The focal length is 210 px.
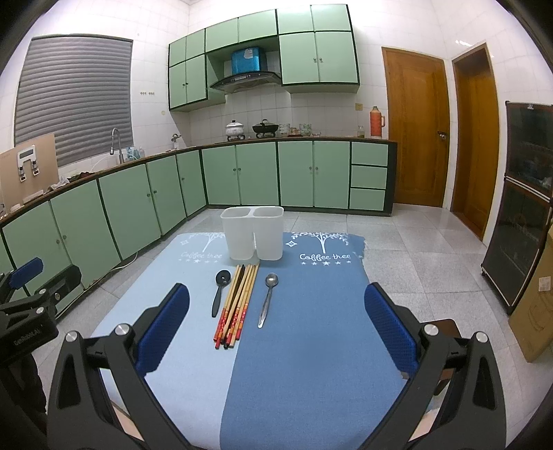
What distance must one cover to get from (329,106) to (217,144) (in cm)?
138.0

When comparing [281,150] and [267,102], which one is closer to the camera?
[281,150]

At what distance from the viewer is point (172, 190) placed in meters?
1.89

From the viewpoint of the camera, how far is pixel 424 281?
1077 mm

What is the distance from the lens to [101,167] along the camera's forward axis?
4.848 feet

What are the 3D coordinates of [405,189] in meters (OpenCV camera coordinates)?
(1.641, -0.469, 2.310)

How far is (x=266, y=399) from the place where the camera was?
0.715ft

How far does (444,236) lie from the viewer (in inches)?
60.13

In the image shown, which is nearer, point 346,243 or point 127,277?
point 346,243

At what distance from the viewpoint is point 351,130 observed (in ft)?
7.27

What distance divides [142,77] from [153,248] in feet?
6.67

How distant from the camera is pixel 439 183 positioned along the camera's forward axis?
2.12 meters

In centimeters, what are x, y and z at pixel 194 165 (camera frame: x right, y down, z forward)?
(-93.4, -68.8, 219.4)

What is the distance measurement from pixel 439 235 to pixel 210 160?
255.2 centimetres

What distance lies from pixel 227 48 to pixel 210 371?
277.4 cm

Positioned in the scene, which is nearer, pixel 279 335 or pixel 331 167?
pixel 279 335

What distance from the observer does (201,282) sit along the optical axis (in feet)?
1.52
